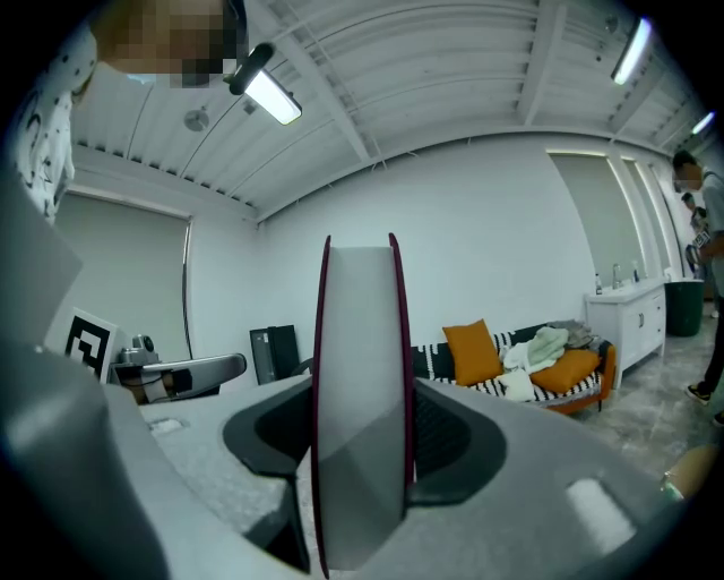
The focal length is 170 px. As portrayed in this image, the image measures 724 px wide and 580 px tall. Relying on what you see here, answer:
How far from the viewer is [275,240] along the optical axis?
2238mm

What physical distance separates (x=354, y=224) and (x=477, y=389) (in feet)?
6.113

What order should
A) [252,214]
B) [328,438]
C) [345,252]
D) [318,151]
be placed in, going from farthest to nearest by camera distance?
[252,214] → [318,151] → [345,252] → [328,438]

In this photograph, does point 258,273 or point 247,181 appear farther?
point 258,273

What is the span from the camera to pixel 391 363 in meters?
0.084

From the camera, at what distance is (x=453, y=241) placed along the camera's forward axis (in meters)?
1.434

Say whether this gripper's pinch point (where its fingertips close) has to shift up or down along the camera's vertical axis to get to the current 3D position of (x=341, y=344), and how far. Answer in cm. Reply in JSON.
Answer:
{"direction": "up", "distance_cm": 2.4}

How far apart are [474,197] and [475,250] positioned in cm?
53.8

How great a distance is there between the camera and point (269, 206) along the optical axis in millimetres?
2061

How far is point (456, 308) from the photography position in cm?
141.0

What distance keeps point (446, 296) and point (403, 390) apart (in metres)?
1.546

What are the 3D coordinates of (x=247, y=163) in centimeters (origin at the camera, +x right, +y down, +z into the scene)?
(-127.1, -139.1, 138.9)

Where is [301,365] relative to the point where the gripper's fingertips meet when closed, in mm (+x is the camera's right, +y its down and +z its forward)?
(-680, 764, 1633)

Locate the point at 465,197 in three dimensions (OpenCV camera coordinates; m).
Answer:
(0.979, -0.901, 1.384)

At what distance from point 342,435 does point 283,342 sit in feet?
6.362

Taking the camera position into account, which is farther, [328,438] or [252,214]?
[252,214]

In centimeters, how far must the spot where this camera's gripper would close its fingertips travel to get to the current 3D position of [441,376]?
153.7

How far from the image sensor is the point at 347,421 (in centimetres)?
7.5

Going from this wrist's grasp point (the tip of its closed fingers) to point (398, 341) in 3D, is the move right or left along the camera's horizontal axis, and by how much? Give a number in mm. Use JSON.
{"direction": "right", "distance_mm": 26}

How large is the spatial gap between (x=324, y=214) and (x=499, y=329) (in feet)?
7.264

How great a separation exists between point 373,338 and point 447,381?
5.009 feet

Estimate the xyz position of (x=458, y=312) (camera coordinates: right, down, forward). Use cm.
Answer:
(84.4, 18.5, 140.1)

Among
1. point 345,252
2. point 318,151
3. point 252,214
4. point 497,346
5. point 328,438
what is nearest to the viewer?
point 328,438

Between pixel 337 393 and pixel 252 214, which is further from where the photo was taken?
pixel 252 214

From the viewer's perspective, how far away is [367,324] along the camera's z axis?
0.092m

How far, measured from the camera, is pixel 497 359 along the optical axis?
1.047 m

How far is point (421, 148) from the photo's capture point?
5.028 feet
